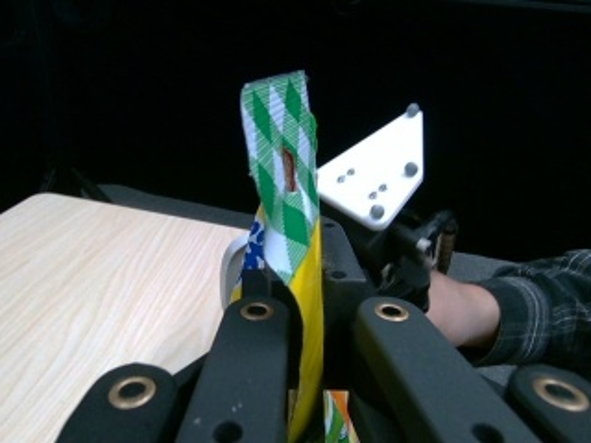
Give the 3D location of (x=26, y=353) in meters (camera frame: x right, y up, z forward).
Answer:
(-0.261, -0.128, 0.368)

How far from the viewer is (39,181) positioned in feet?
5.009

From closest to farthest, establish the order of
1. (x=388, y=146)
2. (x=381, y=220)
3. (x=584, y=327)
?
(x=381, y=220)
(x=388, y=146)
(x=584, y=327)

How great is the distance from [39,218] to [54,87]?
3.530 feet

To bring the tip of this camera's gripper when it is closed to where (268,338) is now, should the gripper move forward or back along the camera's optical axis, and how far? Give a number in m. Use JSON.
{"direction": "back", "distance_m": 0.048}

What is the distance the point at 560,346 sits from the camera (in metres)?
0.309

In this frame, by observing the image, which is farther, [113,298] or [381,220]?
[113,298]

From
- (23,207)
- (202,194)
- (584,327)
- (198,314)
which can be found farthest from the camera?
(202,194)

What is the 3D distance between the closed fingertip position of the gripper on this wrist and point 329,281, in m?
0.032

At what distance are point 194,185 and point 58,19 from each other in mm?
764

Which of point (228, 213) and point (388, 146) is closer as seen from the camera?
point (388, 146)

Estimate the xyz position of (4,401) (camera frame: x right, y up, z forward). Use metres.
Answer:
(-0.251, -0.155, 0.324)

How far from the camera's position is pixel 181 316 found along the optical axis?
43.9cm

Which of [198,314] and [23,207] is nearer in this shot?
[198,314]

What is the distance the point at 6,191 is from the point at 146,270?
131.0cm

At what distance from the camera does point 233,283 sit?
0.897 ft

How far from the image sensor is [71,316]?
0.416 meters

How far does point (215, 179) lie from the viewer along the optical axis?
156.4 centimetres

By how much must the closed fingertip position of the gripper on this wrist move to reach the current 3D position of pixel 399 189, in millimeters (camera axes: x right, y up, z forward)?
(49, 23, 83)

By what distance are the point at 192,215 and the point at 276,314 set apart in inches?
66.57

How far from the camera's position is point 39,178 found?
152.1 centimetres

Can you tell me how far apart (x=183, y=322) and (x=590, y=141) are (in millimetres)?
1396

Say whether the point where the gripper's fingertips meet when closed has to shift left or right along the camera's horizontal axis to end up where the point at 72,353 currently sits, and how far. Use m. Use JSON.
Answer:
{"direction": "left", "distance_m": 0.219}

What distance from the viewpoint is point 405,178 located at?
201 mm

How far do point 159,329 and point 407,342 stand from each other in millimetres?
401

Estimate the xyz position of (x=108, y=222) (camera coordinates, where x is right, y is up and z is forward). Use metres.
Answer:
(-0.282, -0.001, 0.582)

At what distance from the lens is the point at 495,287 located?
0.305m
